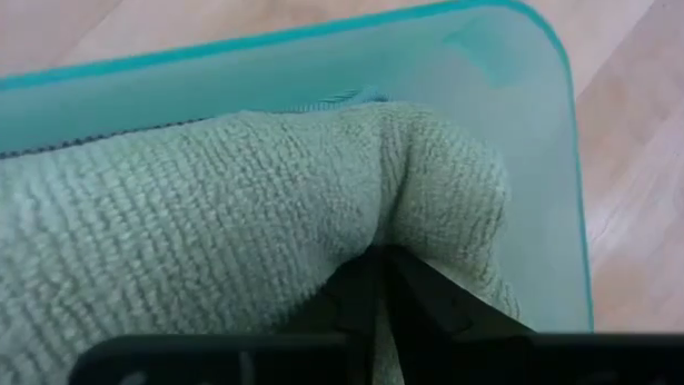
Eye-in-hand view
The camera depth at the surface at (x=631, y=168) is 16.7cm.
From where the picture was taken, the surface at (x=228, y=327) is about 8.4cm away.
In the real scene, the surface at (x=37, y=45) and the surface at (x=263, y=145) are separated by 6.9cm, point to point.
The distance from the surface at (x=327, y=299) to the surface at (x=631, y=168) is 17.3cm.
